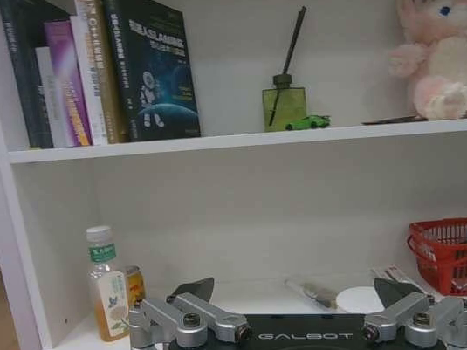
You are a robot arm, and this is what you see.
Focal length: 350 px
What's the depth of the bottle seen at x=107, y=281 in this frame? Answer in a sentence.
The depth of the bottle seen at x=107, y=281 is 23.2 inches.

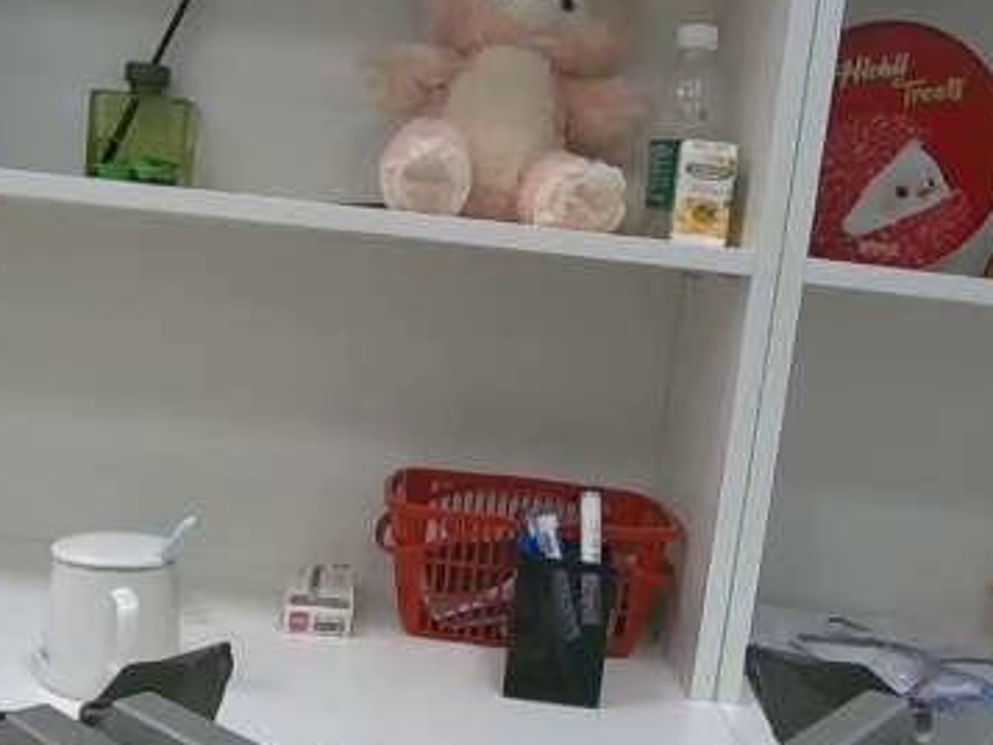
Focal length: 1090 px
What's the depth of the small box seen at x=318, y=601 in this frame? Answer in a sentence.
The depth of the small box seen at x=318, y=601 is 35.6 inches.

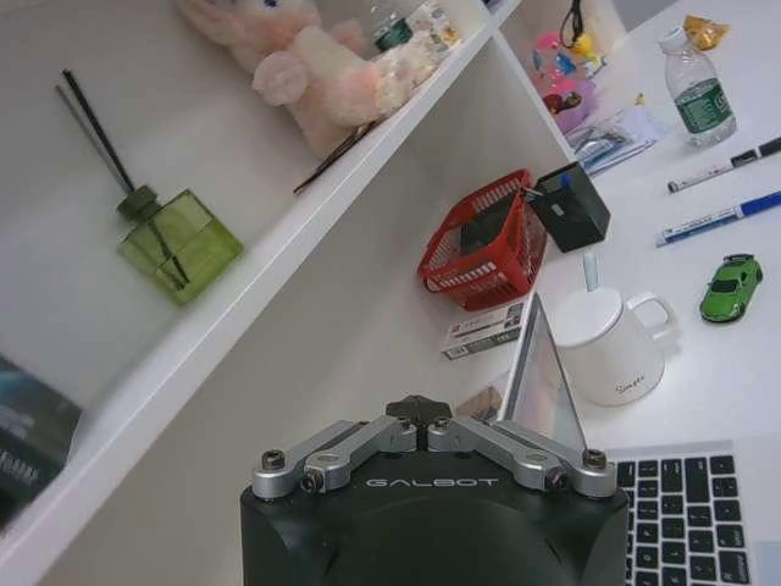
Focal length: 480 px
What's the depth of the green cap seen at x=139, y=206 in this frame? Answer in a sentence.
The depth of the green cap seen at x=139, y=206 is 18.8 inches.

